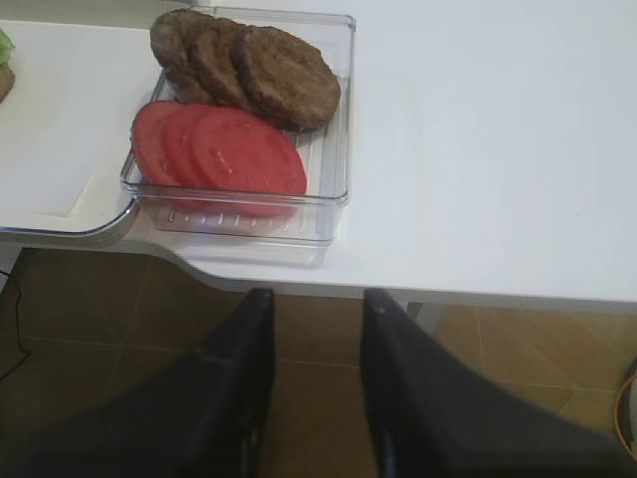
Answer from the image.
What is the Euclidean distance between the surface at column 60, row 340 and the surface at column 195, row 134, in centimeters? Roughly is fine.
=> 101 centimeters
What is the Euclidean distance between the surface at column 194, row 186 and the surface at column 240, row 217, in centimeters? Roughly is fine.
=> 3 centimeters
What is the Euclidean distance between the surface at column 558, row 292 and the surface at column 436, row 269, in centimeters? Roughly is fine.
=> 8 centimeters
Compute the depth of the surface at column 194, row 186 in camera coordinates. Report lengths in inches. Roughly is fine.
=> 12 inches
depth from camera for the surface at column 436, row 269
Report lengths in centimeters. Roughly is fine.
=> 31 centimeters
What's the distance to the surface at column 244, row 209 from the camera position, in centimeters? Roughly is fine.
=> 30 centimeters
